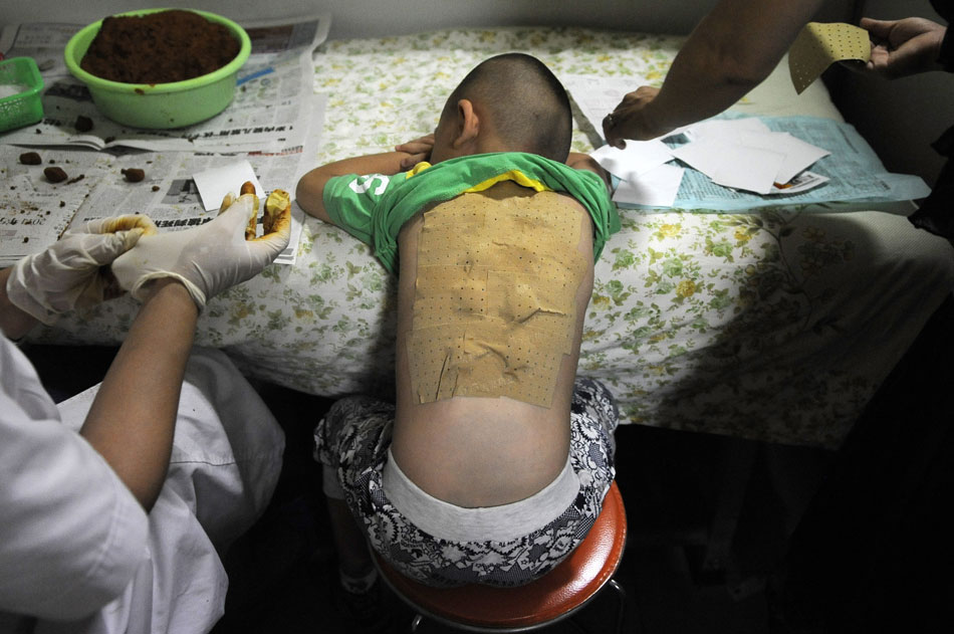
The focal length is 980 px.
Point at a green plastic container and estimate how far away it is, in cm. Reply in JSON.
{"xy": [160, 95], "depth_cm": 154.7}
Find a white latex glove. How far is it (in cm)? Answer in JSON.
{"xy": [205, 252], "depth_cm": 116.0}
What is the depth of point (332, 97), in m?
1.689
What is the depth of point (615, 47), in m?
1.832
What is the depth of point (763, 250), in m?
1.367
